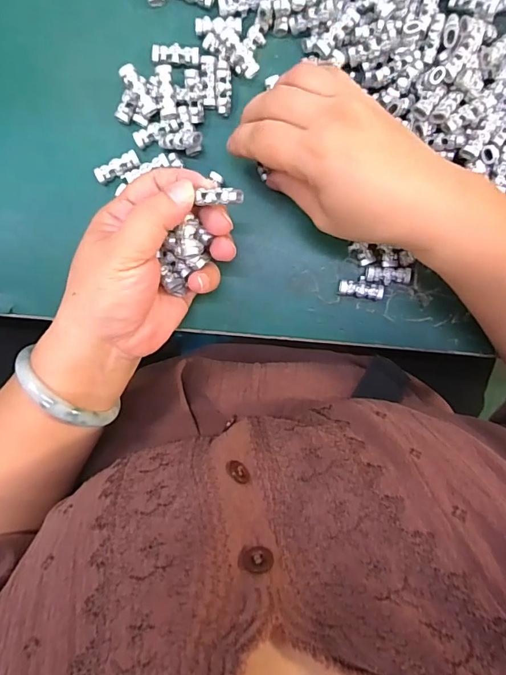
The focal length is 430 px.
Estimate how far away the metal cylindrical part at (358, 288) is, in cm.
29.7
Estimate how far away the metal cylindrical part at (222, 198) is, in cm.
22.7
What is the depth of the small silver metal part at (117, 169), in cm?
28.3
